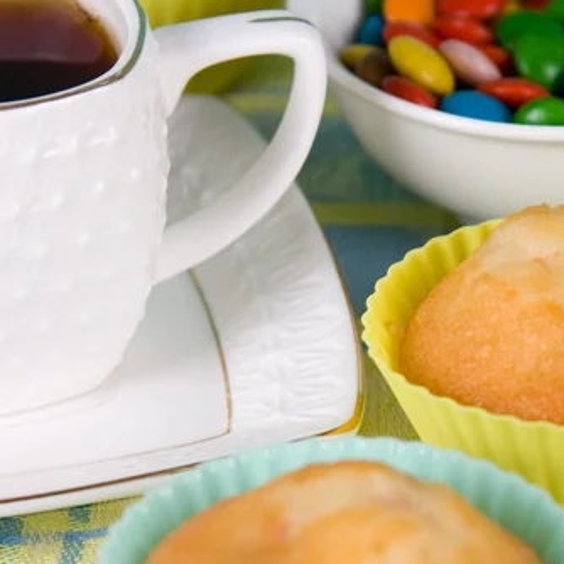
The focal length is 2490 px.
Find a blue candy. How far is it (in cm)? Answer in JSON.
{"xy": [475, 107], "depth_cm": 47.4}
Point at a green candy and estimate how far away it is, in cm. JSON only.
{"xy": [554, 113], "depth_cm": 47.1}
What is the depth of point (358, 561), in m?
0.359
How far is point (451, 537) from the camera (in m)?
0.365
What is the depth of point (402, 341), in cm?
43.4
